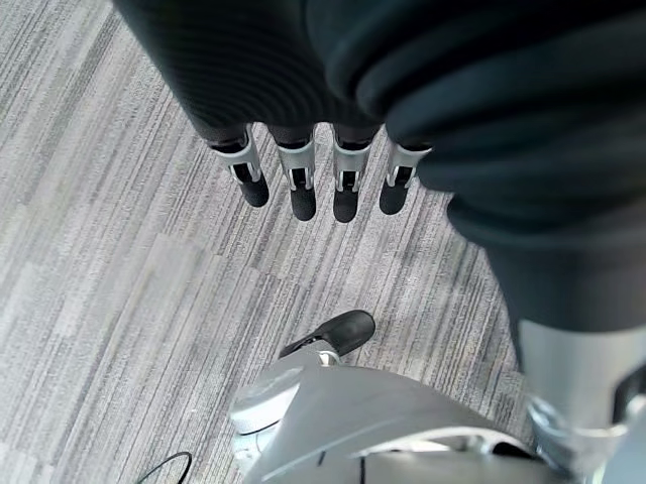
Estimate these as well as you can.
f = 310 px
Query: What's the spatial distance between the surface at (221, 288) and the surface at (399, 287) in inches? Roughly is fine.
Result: ~12 inches
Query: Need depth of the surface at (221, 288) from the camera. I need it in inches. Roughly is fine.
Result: ~21 inches
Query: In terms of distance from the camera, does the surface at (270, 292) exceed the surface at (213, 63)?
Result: yes
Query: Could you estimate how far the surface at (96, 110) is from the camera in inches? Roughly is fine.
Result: ~23 inches
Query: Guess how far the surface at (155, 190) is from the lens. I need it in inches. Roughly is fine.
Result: ~22 inches
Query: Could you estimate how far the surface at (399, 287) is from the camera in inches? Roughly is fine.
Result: ~21 inches
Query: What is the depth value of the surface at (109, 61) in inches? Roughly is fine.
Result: ~23 inches
